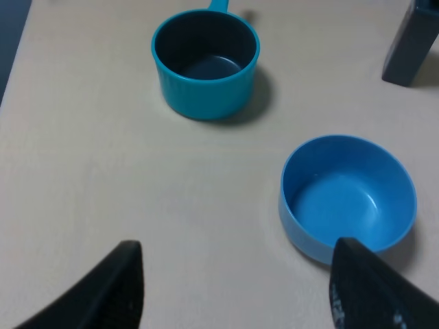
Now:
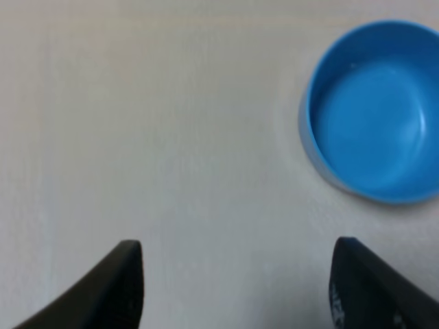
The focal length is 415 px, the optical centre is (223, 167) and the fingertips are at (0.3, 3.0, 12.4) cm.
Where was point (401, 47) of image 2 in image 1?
[348, 157]
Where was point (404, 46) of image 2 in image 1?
[349, 156]
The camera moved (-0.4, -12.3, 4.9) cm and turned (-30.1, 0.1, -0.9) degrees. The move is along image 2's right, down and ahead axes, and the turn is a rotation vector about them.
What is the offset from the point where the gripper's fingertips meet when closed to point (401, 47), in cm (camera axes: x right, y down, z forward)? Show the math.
Same point in image 1: (348, 157)
Lens distortion: small
Without the rotation = (348, 157) rotated by (30.1, -0.1, 0.9) degrees = (371, -84)
Shift in y = -84 − 47 = -131 px
Pixels from centre = -84 − 167 = -251 px
Depth = (focal length × move down − pixels from centre × move ahead) / shift = (415 × (-12.3) − (-251) × 4.9) / (-131) = (-5104.5 − (-1229.9)) / (-131) = -3874.6 / (-131) = 29.6 cm
Right of the camera ≈ 12.5 cm
Down from the camera ≈ -8.4 cm
Offset = (right, down, depth) − fingertips = (12.5, -8.4, 29.6) − (0.3, 3.0, 12.4) = (12.2, -11.4, 17.2) cm
Between the fingers? no
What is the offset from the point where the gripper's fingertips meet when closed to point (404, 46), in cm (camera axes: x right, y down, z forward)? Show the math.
Same point in image 1: (349, 156)
Lens distortion: small
Without the rotation = (349, 156) rotated by (30.1, -0.1, 0.9) degrees = (372, -86)
Shift in y = -86 − 46 = -132 px
Pixels from centre = -86 − 167 = -253 px
Depth = (focal length × move down − pixels from centre × move ahead) / shift = (415 × (-12.3) − (-253) × 4.9) / (-132) = (-5104.5 − (-1239.7)) / (-132) = -3864.8 / (-132) = 29.3 cm
Right of the camera ≈ 12.6 cm
Down from the camera ≈ -8.4 cm
Offset = (right, down, depth) − fingertips = (12.6, -8.4, 29.3) − (0.3, 3.0, 12.4) = (12.3, -11.4, 16.9) cm
Between the fingers? no
